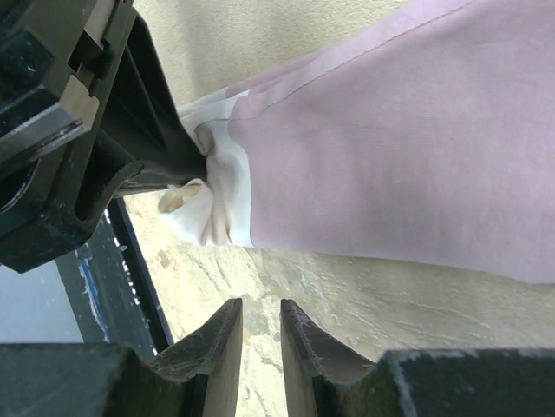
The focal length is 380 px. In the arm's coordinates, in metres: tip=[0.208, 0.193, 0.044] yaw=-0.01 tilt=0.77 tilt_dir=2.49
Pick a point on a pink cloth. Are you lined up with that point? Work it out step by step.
Pink cloth: at (421, 147)
Spot straight below the gripper: (311, 269)
Offset right in the image ≈ 0.043 m
Offset up in the image ≈ 0.061 m
Image right, in the arm's axes = (cos(yaw), sin(yaw)) = (cos(-0.01), sin(-0.01)) = (1.000, -0.010)
Image up, in the arm's axes = (-sin(yaw), cos(yaw)) = (0.010, 1.000)
Move = offset right × image right + offset up × image up = 0.043 × (1.000, -0.010) + 0.061 × (0.010, 1.000) = (0.044, 0.061) m
New position = tip + move = (0.208, 0.193) + (0.044, 0.061) = (0.252, 0.254) m
Length of the move = √(0.044² + 0.061²) = 0.075 m
Lined up (within 0.02 m)? 0.075 ≥ 0.02, so no
